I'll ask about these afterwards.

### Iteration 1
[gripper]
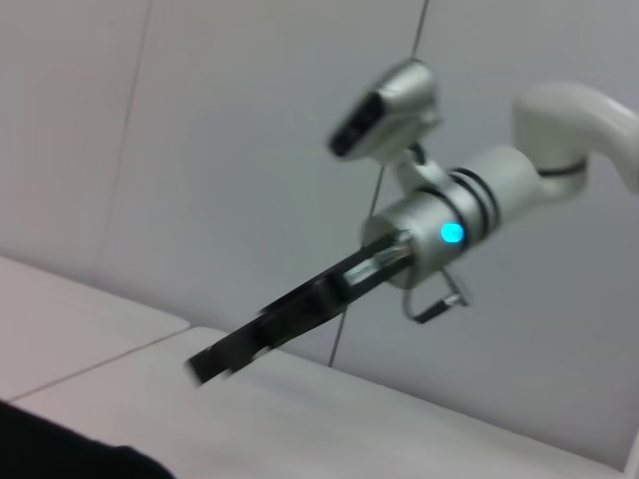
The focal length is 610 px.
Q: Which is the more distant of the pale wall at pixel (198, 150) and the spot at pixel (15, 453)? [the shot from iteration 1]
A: The pale wall at pixel (198, 150).

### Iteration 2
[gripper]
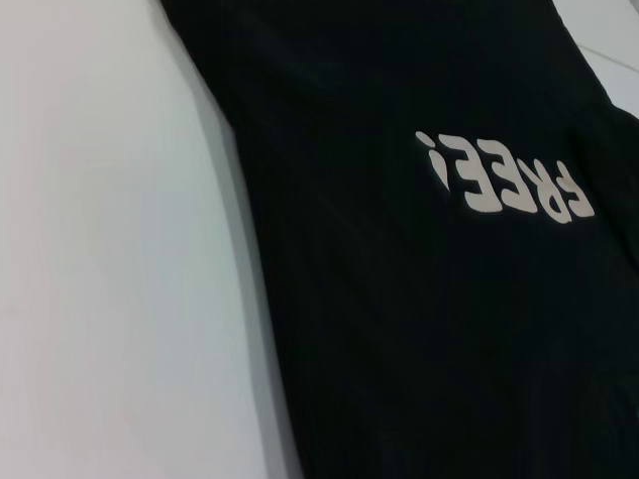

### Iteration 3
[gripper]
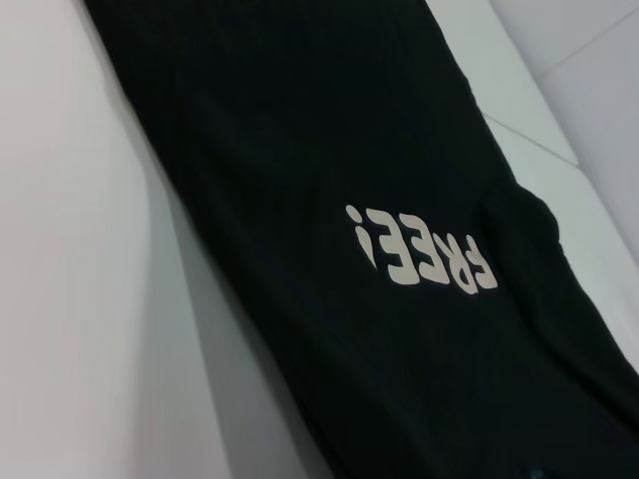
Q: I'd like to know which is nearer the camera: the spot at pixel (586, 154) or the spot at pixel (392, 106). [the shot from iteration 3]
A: The spot at pixel (392, 106).

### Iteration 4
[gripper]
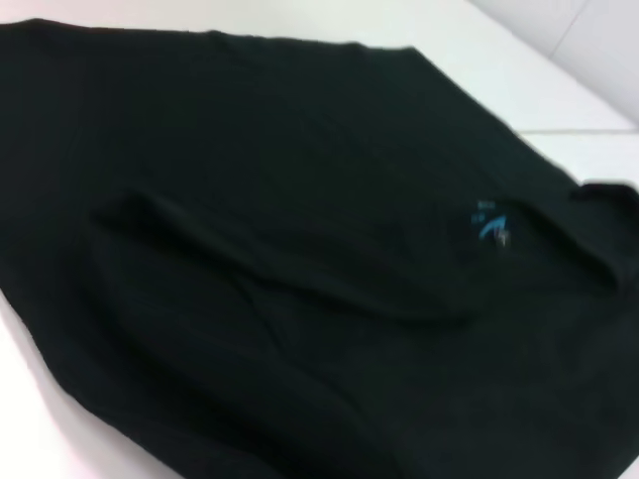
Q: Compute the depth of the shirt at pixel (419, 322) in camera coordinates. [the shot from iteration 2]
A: 26.5 centimeters.
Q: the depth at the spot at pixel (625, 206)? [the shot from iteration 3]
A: 93.6 centimeters.
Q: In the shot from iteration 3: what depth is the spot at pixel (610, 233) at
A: 88.9 centimeters.
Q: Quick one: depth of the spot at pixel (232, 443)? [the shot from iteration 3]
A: 22.8 centimeters.
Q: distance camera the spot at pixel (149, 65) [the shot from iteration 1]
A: 85.0 centimeters.
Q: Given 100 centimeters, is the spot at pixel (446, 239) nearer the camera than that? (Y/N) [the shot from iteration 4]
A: Y.
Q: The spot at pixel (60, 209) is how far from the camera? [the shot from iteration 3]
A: 22.5 centimeters.
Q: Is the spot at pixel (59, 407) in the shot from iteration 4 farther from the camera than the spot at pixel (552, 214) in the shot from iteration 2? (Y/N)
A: N.
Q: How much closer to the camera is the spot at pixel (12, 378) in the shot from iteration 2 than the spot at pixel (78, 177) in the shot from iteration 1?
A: 72.6 centimeters.
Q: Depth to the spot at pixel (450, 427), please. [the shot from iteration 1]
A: 72.7 centimeters.
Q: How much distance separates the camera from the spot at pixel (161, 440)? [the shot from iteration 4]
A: 22.0 centimeters.
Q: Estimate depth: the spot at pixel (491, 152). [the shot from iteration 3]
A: 60.3 centimeters.
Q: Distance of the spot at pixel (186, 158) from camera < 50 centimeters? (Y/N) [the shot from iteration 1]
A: N.
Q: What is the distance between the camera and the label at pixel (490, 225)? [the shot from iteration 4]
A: 44.7 centimeters.
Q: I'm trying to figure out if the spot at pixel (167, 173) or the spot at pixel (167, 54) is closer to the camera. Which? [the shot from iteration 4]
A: The spot at pixel (167, 173).
